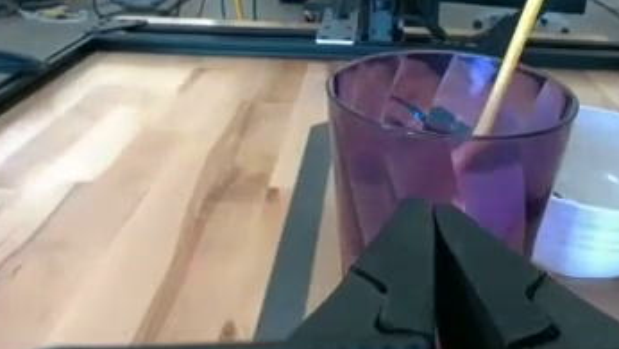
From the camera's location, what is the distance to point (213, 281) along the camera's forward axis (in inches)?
16.30

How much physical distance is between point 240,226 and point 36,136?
0.881 feet

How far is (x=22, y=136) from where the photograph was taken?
0.606 metres

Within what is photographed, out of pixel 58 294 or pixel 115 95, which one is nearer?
pixel 58 294

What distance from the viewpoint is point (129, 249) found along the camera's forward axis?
44.7 centimetres

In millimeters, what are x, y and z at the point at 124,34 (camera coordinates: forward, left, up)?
(863, 264, 203)

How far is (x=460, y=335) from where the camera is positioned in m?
0.082

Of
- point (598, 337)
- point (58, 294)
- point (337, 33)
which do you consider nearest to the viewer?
point (598, 337)

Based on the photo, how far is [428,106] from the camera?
0.268 m

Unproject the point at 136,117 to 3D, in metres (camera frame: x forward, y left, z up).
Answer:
(0.644, 0.181, 0.063)

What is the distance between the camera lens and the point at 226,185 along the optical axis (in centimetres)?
51.4

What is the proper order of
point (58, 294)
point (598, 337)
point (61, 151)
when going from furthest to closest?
point (61, 151) → point (58, 294) → point (598, 337)

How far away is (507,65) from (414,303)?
0.198 metres

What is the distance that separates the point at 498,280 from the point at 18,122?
65.4 cm

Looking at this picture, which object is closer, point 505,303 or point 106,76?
point 505,303

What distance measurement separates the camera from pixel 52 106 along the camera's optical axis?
672mm

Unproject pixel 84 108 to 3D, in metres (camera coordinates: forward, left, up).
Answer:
(0.665, 0.242, 0.074)

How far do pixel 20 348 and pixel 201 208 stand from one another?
15.6 cm

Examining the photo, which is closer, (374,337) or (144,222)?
(374,337)

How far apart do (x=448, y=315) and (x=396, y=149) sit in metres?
0.116

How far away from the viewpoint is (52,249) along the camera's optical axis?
1.482ft

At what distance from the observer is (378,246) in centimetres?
8.5

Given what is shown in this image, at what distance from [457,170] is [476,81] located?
0.078 meters
